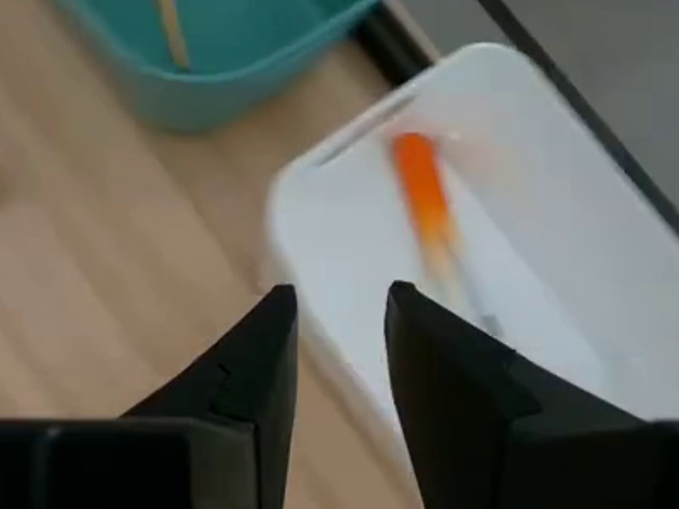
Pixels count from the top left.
Moving the teal bin @ 248,4 over to the orange-handled utensil @ 425,206 requires a horizontal shift in the frame to the right.
In camera directions, the white bin @ 554,241 must be moved to the orange-handled utensil @ 425,206 by 6 cm to the left, 2 cm up and 2 cm forward.
the on-screen vertical direction for getting the white bin @ 554,241 to the teal bin @ 248,4 is up
